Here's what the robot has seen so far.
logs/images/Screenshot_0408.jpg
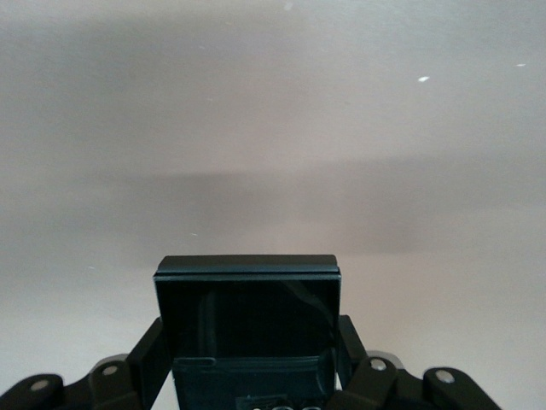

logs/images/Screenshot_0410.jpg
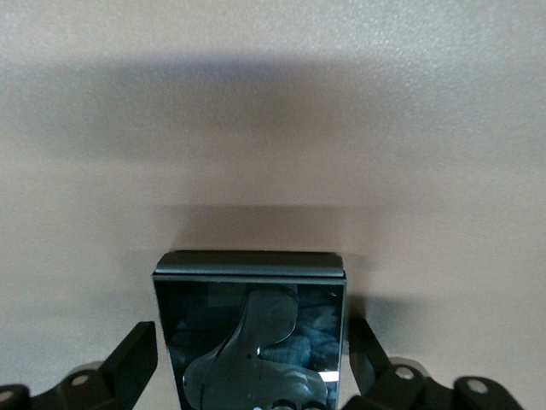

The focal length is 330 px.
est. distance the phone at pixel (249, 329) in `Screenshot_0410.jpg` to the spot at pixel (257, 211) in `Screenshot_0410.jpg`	46 millimetres
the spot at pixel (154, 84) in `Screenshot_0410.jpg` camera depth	113 millimetres
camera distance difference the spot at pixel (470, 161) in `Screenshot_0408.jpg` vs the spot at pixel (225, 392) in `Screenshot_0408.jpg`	97 millimetres
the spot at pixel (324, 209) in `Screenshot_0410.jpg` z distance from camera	126 millimetres
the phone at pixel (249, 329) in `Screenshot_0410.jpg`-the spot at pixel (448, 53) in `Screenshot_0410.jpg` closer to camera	the spot at pixel (448, 53) in `Screenshot_0410.jpg`
